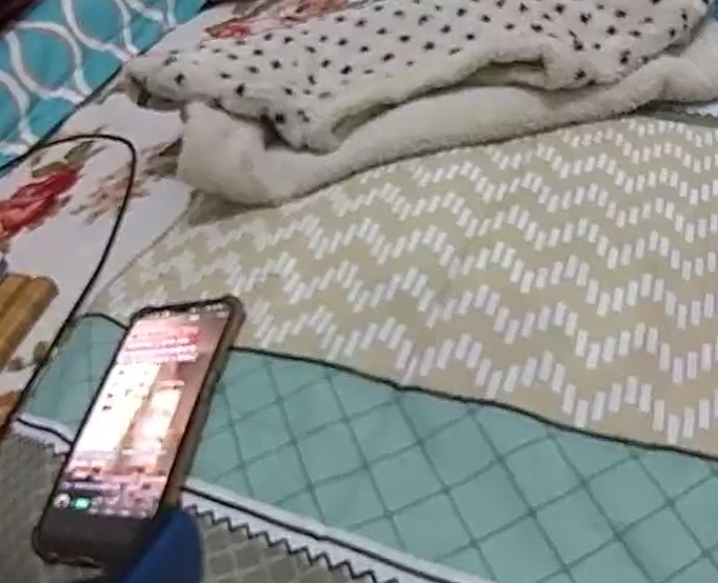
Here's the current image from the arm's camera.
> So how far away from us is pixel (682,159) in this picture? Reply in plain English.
The depth at pixel (682,159) is 39.1 cm.
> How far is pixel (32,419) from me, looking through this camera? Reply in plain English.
The distance from the camera to pixel (32,419) comes out to 35.1 cm.
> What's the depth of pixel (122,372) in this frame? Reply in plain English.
The estimated depth of pixel (122,372) from the camera is 34.7 cm.
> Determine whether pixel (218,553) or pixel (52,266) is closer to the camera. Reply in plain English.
Pixel (218,553) and pixel (52,266) differ in depth, and the closer of them is pixel (218,553).
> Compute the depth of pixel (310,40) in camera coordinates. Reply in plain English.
The image puts pixel (310,40) at a depth of 50.0 cm.
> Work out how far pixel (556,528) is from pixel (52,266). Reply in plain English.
The distance of pixel (556,528) from pixel (52,266) is about 42.2 cm.
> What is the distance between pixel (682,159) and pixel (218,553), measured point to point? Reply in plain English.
The estimated distance from pixel (218,553) to pixel (682,159) is 36.7 cm.
